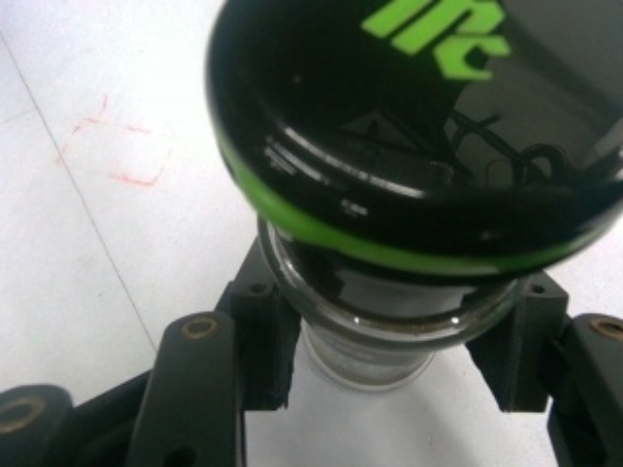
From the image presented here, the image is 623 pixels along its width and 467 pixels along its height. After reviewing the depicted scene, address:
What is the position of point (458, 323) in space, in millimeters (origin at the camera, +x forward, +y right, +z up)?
(67, 24, -15)

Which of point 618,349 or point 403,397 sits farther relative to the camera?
point 403,397

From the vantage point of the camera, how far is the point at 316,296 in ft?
0.227

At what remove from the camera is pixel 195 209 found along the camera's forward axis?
15.6cm

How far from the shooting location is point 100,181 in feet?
0.539

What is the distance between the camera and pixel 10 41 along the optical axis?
0.201 meters

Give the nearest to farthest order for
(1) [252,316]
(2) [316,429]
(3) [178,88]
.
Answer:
1. (1) [252,316]
2. (2) [316,429]
3. (3) [178,88]

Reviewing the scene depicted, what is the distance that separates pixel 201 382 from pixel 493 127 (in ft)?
0.163

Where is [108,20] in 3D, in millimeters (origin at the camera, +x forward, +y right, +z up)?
(203, -94, 100)

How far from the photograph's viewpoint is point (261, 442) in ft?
0.399

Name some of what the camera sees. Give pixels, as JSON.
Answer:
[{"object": "glass jar", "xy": [435, 125]}]

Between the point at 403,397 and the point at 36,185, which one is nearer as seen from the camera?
the point at 403,397

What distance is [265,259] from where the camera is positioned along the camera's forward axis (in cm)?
7.8

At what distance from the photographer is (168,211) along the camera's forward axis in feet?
0.514

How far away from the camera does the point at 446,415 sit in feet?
0.396

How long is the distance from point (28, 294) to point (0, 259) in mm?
19

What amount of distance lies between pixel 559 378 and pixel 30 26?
0.820 feet

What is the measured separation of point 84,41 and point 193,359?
0.191 metres
